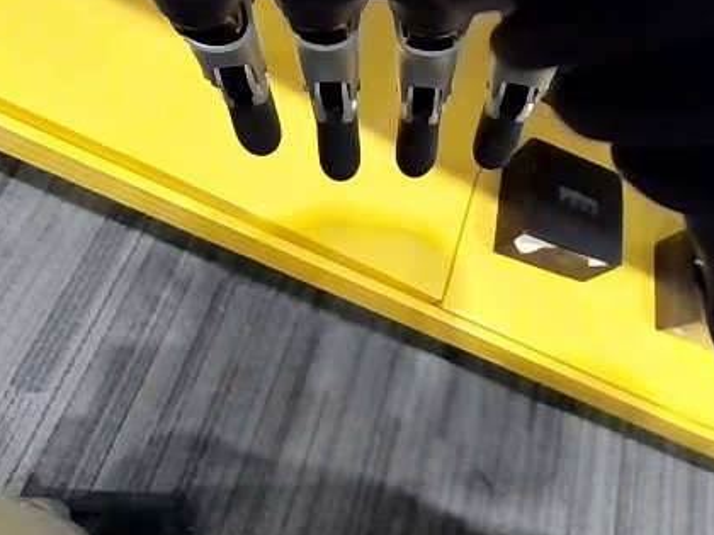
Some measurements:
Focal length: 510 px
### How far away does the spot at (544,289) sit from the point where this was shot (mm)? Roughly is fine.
447

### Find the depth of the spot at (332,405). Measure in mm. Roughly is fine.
594

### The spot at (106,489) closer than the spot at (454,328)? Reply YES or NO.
NO

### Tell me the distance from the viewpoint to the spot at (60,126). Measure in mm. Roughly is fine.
397

